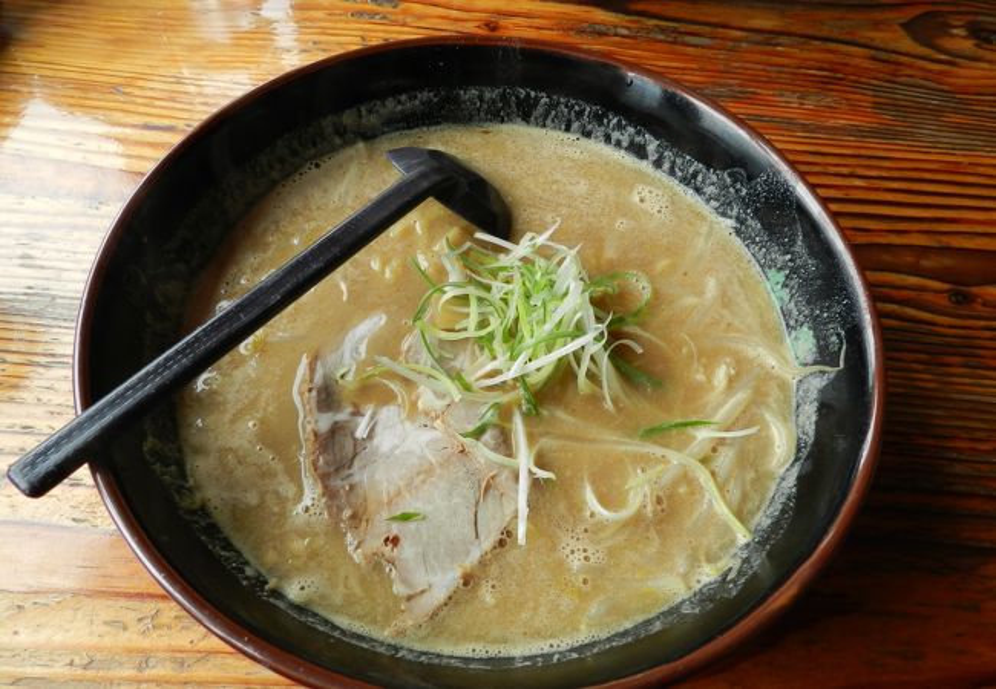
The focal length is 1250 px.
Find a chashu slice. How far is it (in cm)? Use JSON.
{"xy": [400, 484], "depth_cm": 34.3}
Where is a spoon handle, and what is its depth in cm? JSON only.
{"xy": [213, 339], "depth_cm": 31.9}
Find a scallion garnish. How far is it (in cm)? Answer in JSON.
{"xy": [520, 322], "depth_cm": 36.1}
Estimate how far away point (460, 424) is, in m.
0.352
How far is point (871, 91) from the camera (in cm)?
43.9
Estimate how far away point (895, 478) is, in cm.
35.2
